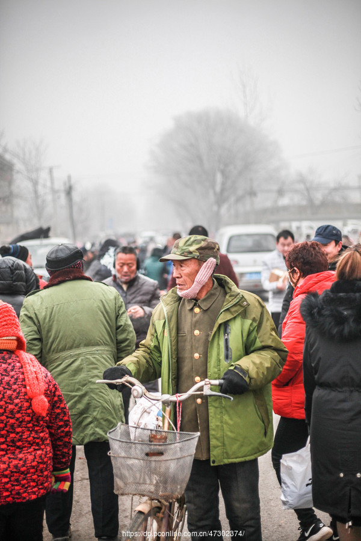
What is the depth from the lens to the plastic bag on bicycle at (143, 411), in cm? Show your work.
Edge pixels: (129, 413), (161, 413)
Real size across the line of sight ≈ 18.2 cm
Apparent size = 161 - 129 = 32 px
Focal length ≈ 580 px
Depth = focal length * real size / apparent size = 580 * 18.2 / 32 = 329.9 cm
